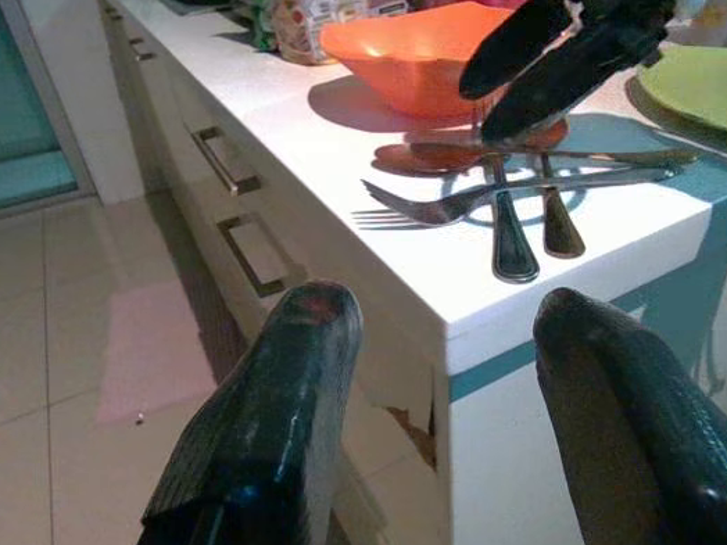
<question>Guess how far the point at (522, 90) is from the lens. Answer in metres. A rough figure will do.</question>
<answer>0.26 m</answer>
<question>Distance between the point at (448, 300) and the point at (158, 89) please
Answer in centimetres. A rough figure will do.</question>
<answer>83 cm</answer>
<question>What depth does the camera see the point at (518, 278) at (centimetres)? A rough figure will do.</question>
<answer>26 cm</answer>
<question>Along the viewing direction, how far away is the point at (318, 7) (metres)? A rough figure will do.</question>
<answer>0.55 m</answer>
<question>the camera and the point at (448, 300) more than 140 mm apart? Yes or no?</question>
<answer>Yes</answer>
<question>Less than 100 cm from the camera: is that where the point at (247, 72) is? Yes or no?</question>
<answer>Yes</answer>
